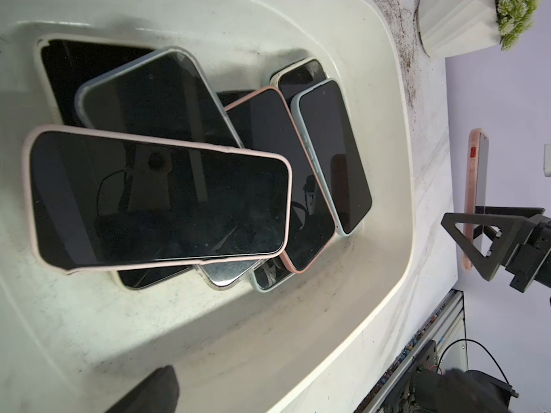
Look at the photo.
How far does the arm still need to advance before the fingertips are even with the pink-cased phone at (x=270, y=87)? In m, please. roughly 0.203m
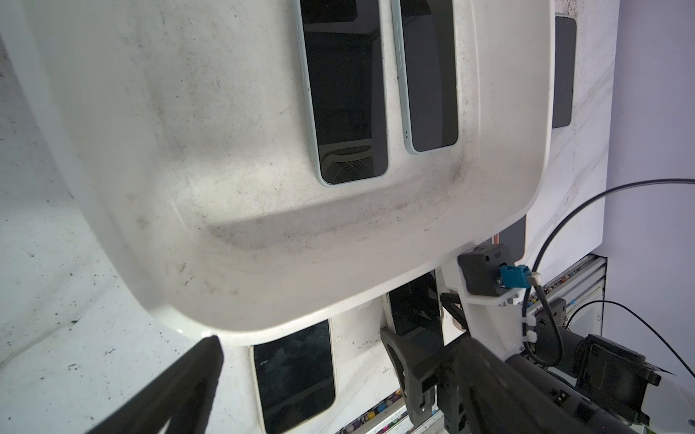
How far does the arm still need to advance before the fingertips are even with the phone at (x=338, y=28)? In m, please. roughly 0.183m
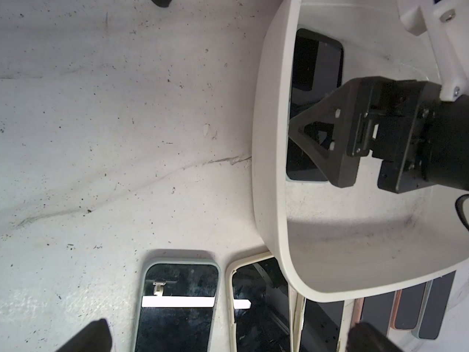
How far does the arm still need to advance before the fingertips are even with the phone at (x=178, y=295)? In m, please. roughly 0.104m
